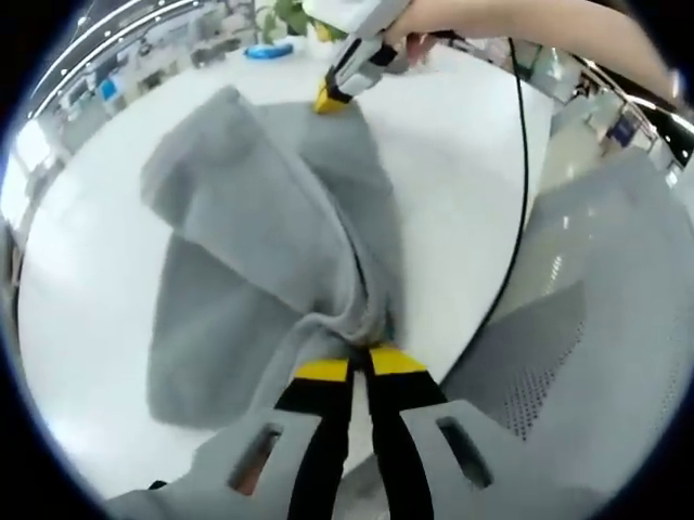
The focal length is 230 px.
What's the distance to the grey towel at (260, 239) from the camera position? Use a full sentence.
The grey towel at (260, 239) lies at roughly 14.9 cm from the camera.
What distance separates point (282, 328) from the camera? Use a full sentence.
In this image, the depth of point (282, 328) is roughly 13.1 cm.
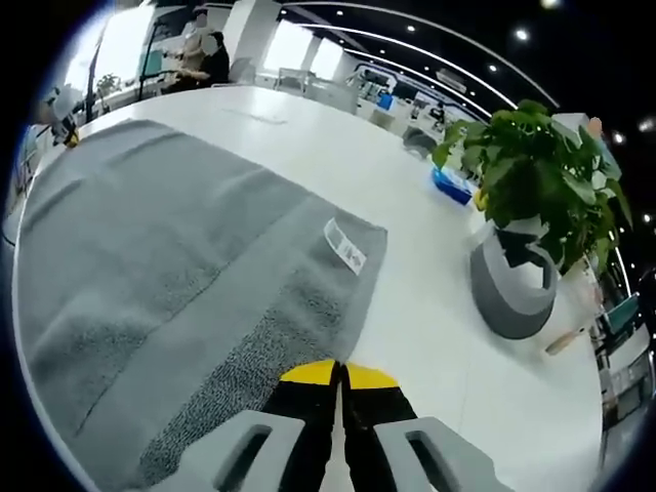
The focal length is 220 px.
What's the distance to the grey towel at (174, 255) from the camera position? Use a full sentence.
The grey towel at (174, 255) lies at roughly 12.3 cm from the camera.
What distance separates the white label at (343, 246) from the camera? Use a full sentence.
In this image, the depth of the white label at (343, 246) is roughly 18.9 cm.
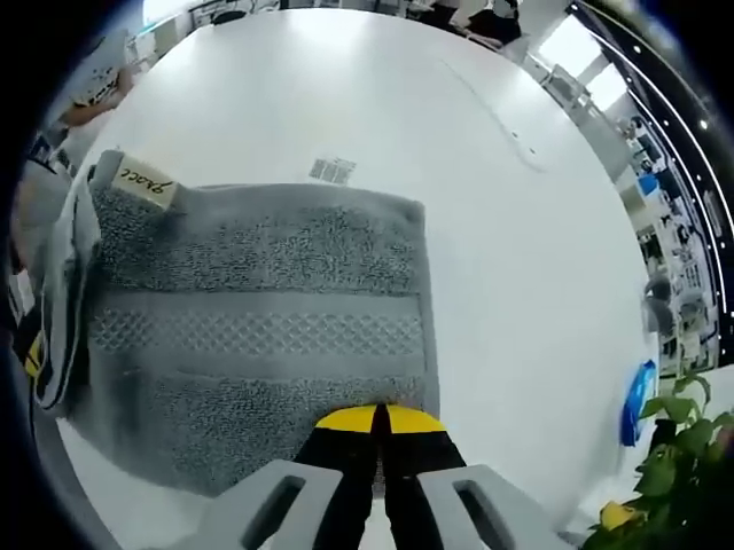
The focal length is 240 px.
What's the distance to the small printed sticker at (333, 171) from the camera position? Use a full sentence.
The small printed sticker at (333, 171) lies at roughly 15.3 cm from the camera.
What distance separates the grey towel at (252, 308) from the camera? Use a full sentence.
In this image, the depth of the grey towel at (252, 308) is roughly 9.5 cm.
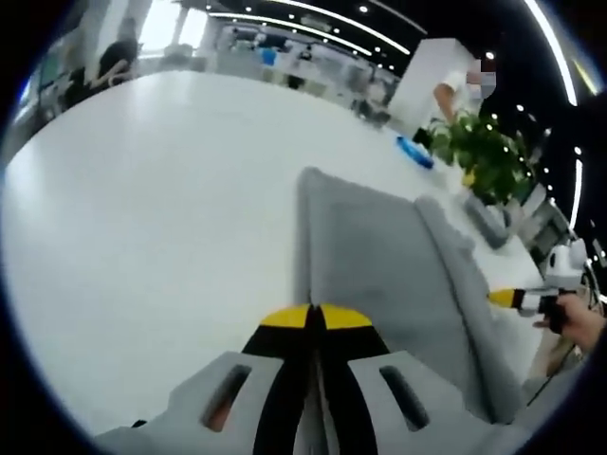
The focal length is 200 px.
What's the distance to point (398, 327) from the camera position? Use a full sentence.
Point (398, 327) lies at roughly 13.2 cm from the camera.
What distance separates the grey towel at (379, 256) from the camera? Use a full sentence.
In this image, the depth of the grey towel at (379, 256) is roughly 18.4 cm.
